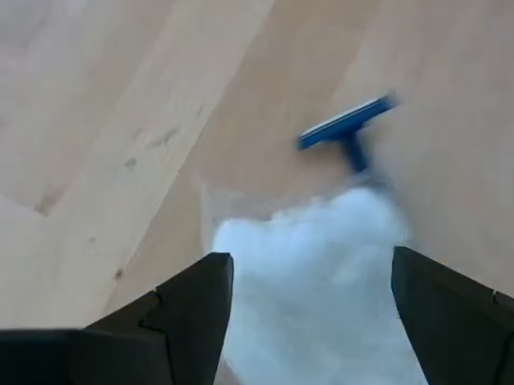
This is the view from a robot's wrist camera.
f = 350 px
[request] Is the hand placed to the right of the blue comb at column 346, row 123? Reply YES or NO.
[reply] NO.
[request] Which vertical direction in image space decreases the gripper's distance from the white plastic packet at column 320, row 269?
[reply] Down.
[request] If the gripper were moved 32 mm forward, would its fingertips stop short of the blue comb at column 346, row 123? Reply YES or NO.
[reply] YES.
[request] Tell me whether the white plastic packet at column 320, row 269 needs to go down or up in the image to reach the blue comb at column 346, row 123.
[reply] Up.
